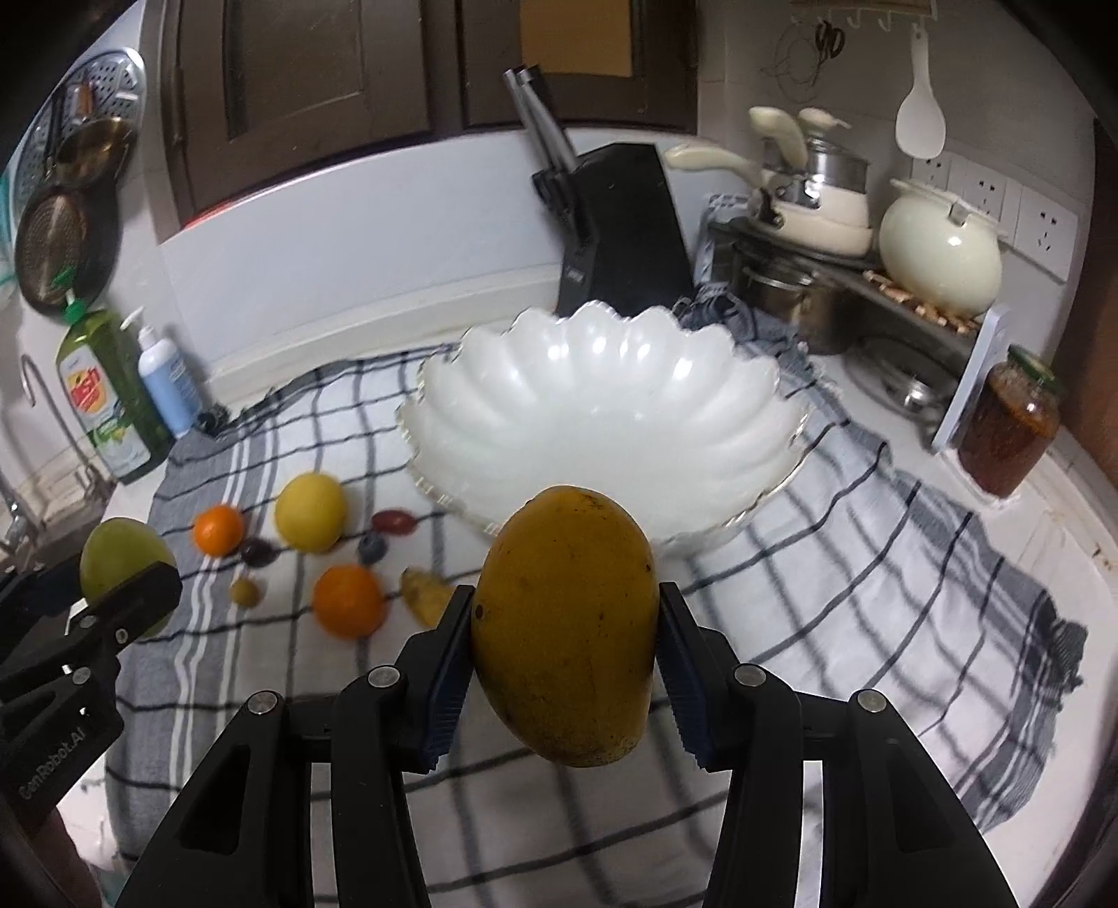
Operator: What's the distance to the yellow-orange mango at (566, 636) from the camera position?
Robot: 9.1 cm
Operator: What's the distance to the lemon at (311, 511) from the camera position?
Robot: 25.2 cm
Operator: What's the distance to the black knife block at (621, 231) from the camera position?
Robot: 40.7 cm
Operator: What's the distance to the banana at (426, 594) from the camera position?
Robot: 22.8 cm
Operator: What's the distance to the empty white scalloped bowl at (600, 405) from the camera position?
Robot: 38.1 cm
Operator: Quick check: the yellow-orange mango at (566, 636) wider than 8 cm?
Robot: no
